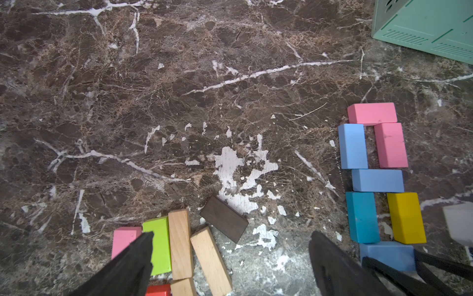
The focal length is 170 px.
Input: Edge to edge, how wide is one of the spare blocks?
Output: 2.6 cm
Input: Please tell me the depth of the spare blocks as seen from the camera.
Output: 20.8 cm
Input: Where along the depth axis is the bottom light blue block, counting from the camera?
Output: 21.4 cm
